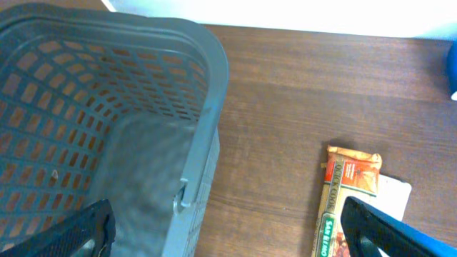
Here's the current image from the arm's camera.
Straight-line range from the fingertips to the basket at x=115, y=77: 0.341 m.
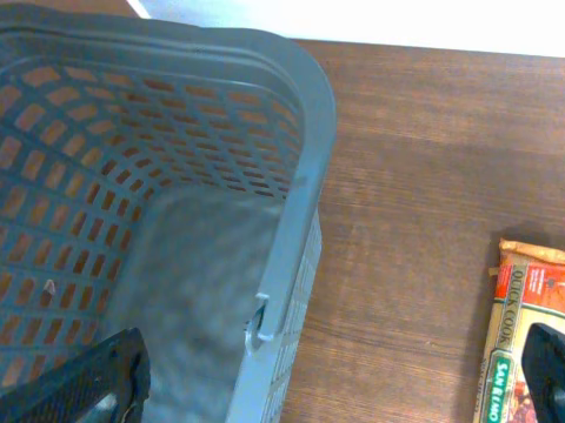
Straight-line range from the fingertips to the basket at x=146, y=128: 0.350 m.
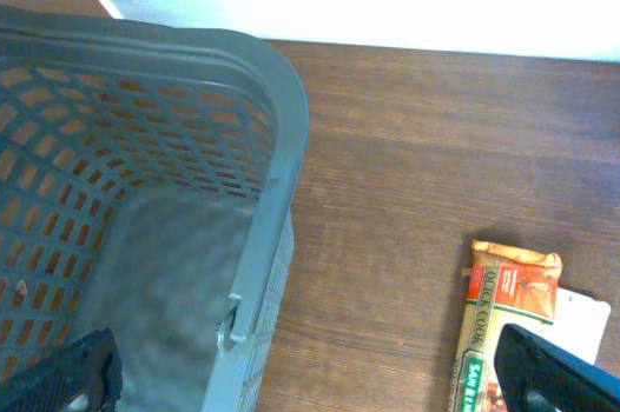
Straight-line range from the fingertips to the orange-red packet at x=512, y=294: 0.369 m.
